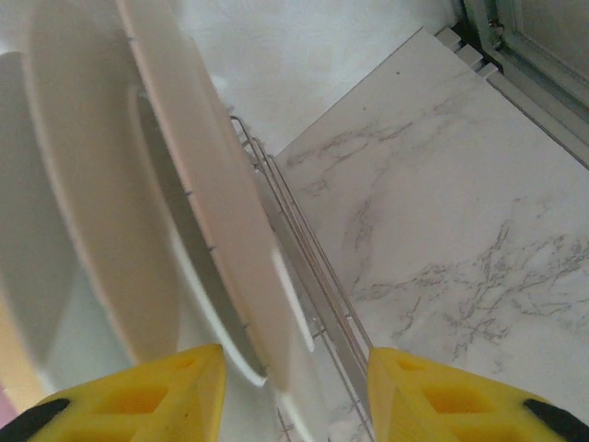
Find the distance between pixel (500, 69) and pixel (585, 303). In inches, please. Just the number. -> 7.4
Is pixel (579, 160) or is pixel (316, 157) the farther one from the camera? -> pixel (316, 157)
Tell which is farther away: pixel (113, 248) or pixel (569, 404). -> pixel (569, 404)
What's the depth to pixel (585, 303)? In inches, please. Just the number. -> 8.0
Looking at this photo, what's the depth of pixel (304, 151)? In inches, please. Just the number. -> 13.9
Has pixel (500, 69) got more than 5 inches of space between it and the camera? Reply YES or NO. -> YES.
